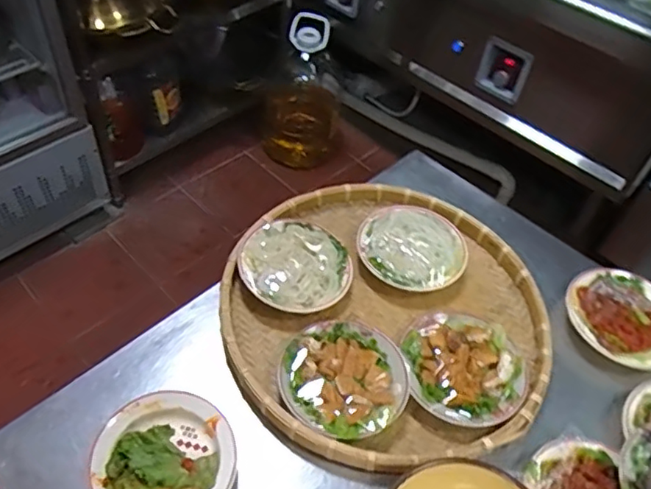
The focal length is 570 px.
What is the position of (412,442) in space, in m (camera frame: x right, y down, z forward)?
(0.096, 0.222, 0.635)

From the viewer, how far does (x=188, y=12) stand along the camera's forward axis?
1.271 metres

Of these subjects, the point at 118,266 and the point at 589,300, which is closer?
the point at 589,300

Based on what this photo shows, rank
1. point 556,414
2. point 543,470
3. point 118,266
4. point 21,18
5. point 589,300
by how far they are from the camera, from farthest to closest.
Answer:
point 118,266, point 21,18, point 589,300, point 556,414, point 543,470

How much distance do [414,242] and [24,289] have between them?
91.8 centimetres

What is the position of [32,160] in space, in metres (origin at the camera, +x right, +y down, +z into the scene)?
(-0.587, -0.168, 1.114)

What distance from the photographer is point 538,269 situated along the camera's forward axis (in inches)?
31.60

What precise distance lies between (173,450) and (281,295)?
219mm

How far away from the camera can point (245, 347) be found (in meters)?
0.679

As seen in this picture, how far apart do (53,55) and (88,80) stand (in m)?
0.092

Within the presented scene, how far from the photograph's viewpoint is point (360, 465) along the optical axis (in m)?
0.590

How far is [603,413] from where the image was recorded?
676mm

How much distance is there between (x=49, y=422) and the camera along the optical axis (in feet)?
1.907

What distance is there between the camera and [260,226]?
2.451ft

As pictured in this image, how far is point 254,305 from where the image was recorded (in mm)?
721

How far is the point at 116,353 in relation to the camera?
2.119 feet

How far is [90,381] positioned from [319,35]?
3.791 feet

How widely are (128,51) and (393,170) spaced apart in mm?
659

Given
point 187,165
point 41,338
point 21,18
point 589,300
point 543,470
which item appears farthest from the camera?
point 187,165

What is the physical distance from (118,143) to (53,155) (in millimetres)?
202

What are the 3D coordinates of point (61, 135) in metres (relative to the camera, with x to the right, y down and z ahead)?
(-0.543, -0.223, 1.148)

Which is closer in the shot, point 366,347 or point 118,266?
point 366,347

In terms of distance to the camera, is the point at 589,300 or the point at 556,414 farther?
the point at 589,300
